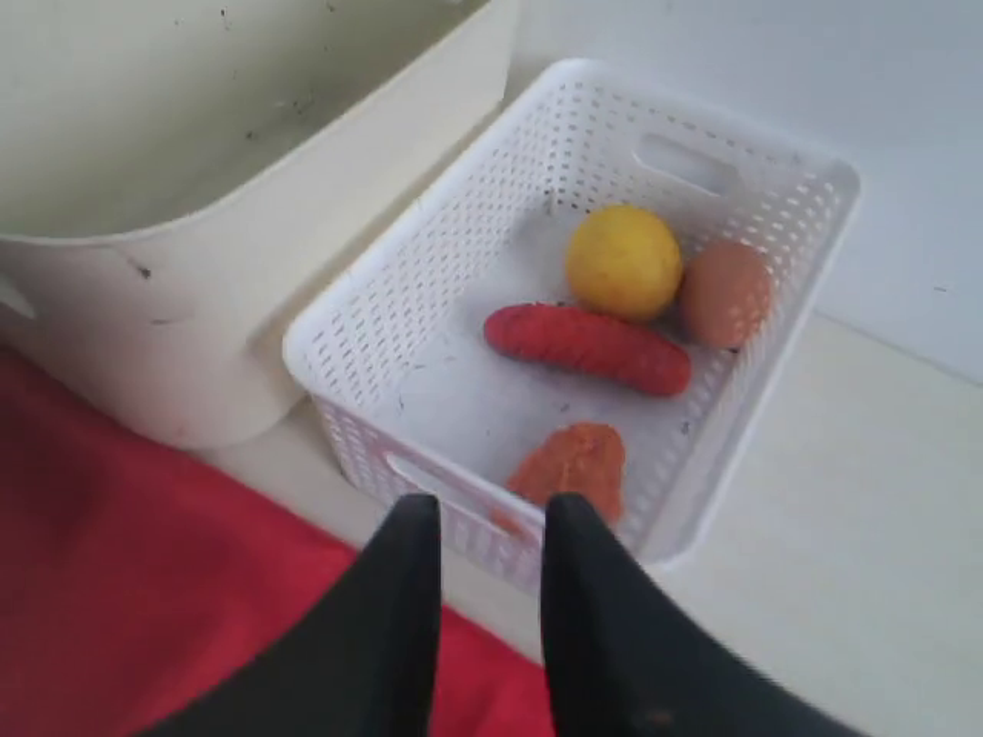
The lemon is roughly 0.054m across.
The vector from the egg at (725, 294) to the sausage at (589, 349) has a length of 0.067m.
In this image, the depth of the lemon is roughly 0.337m.
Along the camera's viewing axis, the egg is 0.340m out.
